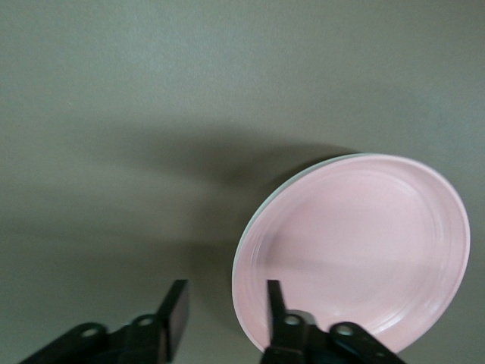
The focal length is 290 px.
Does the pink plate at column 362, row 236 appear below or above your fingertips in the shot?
above
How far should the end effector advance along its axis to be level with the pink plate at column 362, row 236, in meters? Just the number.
0.088
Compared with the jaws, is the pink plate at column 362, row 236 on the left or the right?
right
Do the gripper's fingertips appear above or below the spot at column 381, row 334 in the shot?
above
